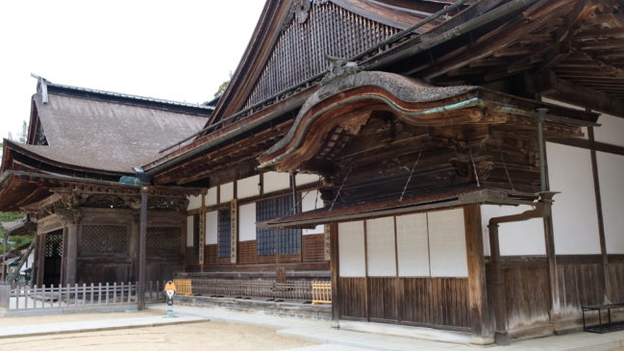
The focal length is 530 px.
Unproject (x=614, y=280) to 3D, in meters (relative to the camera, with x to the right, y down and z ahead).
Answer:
(4.98, 1.72, 8.92)

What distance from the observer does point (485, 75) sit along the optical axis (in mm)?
7877

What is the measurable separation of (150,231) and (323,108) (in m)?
11.5

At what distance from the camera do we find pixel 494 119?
20.6 feet

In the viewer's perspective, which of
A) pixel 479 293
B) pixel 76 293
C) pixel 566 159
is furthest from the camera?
pixel 76 293

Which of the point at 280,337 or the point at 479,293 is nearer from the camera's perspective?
the point at 479,293

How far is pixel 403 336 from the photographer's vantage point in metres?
8.25

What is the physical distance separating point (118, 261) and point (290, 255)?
294 inches

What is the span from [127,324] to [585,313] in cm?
890

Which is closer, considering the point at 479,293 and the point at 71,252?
the point at 479,293

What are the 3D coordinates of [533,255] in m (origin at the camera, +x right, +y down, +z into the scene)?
(3.22, 1.16, 7.86)

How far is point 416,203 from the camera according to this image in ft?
22.8

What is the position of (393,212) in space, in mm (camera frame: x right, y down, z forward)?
(1131, 506, 7399)

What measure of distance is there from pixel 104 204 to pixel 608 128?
14.5 m

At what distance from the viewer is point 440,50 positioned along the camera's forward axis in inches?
294

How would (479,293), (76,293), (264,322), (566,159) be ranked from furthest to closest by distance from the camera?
(76,293) → (264,322) → (566,159) → (479,293)

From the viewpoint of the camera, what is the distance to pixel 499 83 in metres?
8.00

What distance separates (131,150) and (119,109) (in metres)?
4.55

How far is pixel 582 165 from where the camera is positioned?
8.82 meters

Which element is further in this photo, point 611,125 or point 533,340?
point 611,125

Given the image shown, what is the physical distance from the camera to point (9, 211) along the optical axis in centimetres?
2219

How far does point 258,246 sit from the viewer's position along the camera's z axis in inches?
552

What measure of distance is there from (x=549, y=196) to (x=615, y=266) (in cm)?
346
